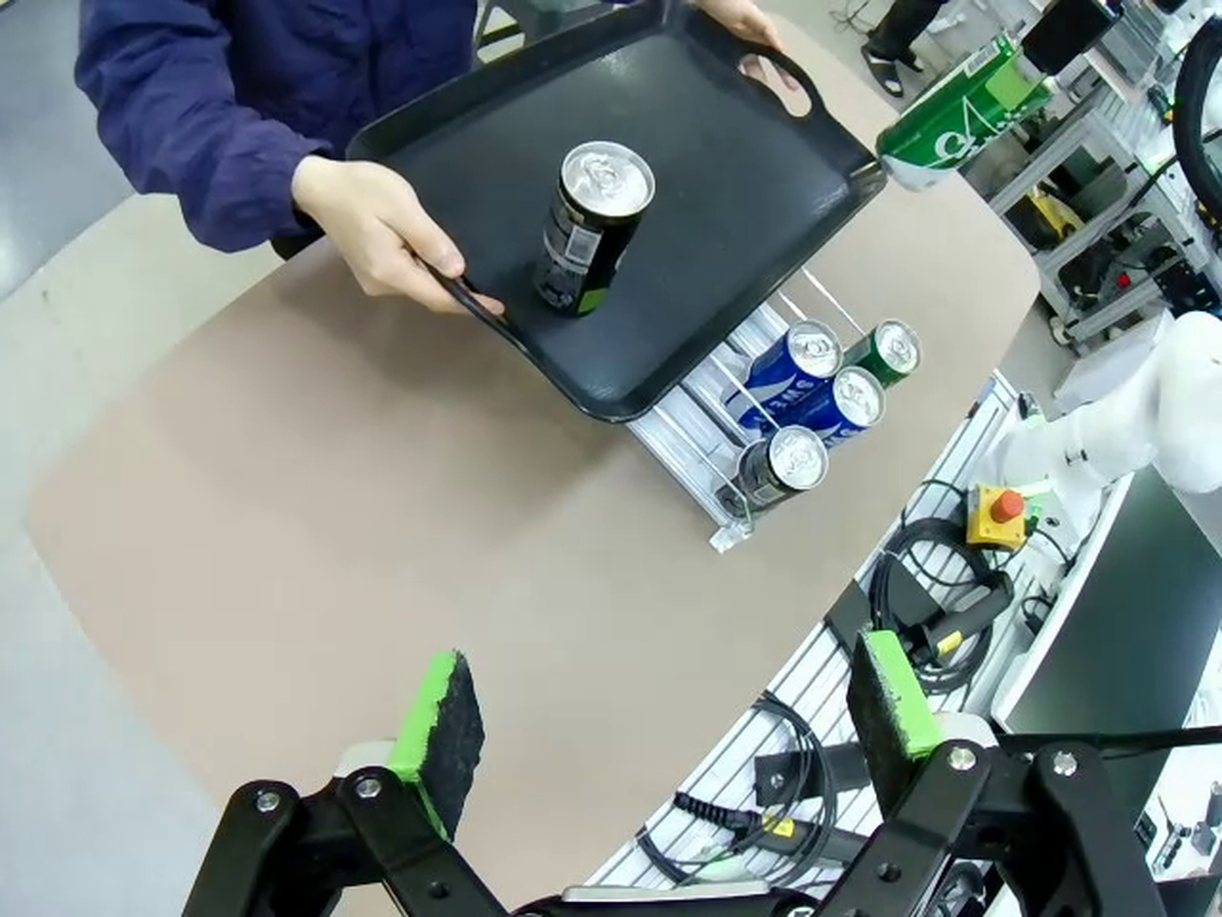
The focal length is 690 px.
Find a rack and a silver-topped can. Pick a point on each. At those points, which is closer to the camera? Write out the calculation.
Rack: at (690, 430), depth ≈ 64.1 cm
Silver-topped can: at (783, 467), depth ≈ 52.2 cm
Depths: 52.2 < 64.1
Closer: silver-topped can
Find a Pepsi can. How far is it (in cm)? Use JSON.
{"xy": [846, 405], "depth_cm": 53.1}
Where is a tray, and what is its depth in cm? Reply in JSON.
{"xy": [757, 182], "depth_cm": 56.6}
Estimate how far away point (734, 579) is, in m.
0.62
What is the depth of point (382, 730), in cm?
51.2
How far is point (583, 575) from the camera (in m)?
0.59
